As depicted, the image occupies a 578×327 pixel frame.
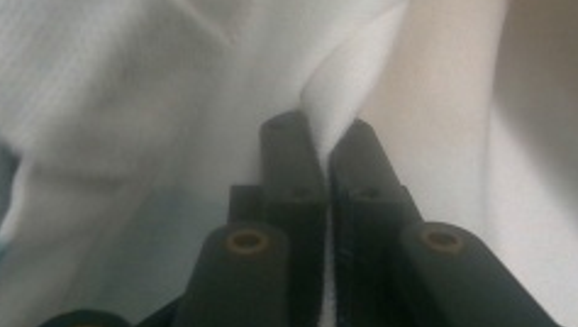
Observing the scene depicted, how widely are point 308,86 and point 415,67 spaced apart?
60 mm

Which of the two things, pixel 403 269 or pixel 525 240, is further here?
pixel 525 240

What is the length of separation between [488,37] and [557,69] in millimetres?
24

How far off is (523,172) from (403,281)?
0.371 feet

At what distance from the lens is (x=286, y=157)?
3.56 inches

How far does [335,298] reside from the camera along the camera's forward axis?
0.083m

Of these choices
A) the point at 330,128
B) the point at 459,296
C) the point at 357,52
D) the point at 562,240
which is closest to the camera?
the point at 459,296

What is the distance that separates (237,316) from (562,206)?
0.453 feet

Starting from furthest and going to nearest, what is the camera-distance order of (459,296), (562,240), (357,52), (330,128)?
(562,240), (357,52), (330,128), (459,296)

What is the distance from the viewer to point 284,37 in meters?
0.126

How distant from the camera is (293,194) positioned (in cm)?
8.0

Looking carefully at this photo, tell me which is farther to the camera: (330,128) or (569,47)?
(569,47)

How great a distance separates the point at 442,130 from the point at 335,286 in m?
0.093

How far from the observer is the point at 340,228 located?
7.9 cm

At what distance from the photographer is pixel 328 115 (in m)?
0.104

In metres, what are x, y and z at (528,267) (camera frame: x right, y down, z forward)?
(0.071, 0.031, 0.164)

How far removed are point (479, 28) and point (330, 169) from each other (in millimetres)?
102

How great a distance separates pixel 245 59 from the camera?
0.425 ft

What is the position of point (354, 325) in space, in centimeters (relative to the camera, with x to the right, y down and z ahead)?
(0.9, 2.3, 7.9)

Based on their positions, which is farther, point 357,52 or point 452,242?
point 357,52

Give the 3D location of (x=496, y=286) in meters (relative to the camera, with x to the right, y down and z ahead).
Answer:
(0.024, 0.014, 0.063)

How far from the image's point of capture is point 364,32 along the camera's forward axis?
124mm

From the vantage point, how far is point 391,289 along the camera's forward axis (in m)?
0.075
